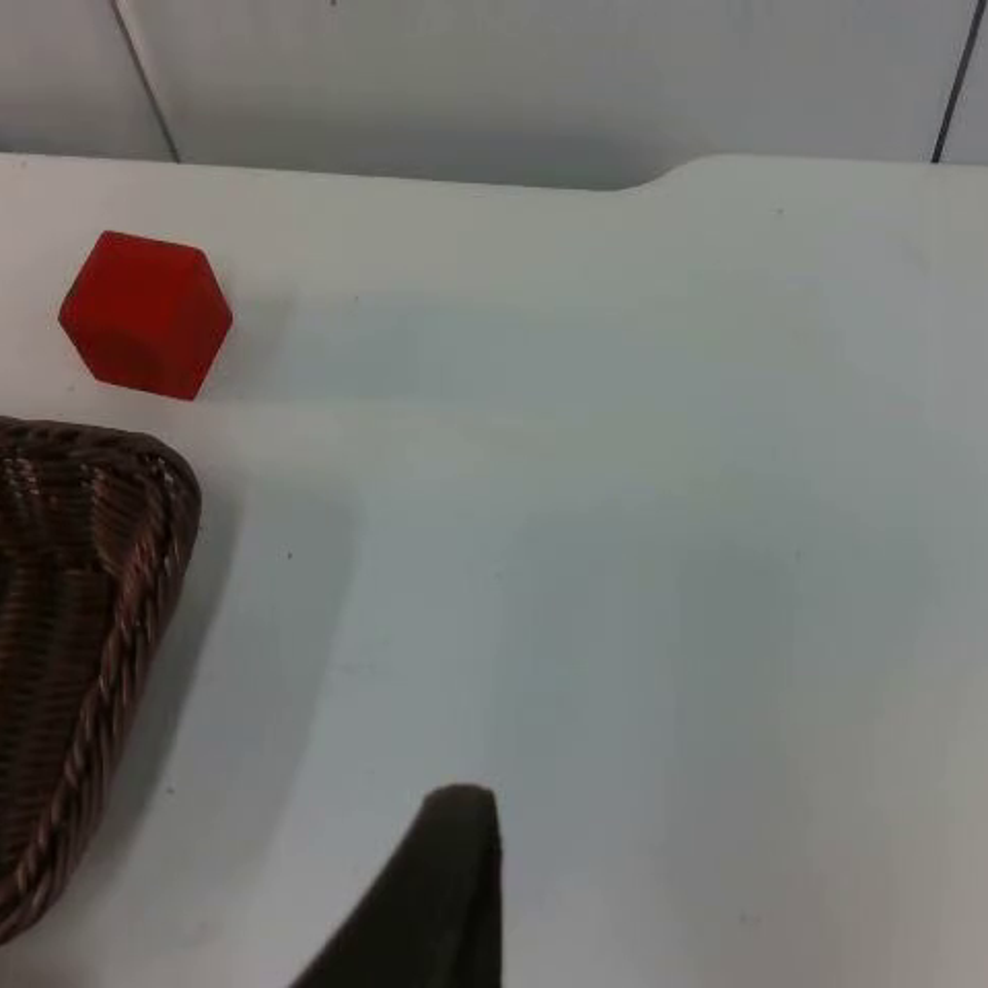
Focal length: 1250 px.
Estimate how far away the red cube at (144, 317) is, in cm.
57.2
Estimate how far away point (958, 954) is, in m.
0.438
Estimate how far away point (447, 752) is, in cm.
48.3
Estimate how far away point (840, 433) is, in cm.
54.6
